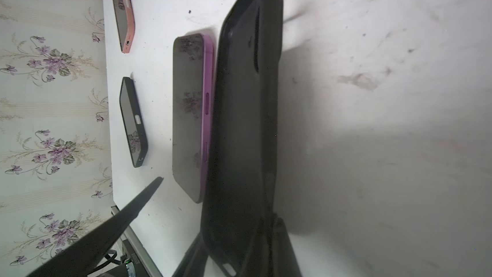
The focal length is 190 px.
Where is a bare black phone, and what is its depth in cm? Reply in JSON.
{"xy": [136, 138], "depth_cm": 31.9}
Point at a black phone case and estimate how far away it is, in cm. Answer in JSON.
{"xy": [127, 82], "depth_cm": 35.5}
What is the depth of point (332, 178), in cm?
9.8
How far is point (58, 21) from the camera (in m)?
0.542
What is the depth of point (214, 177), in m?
0.153
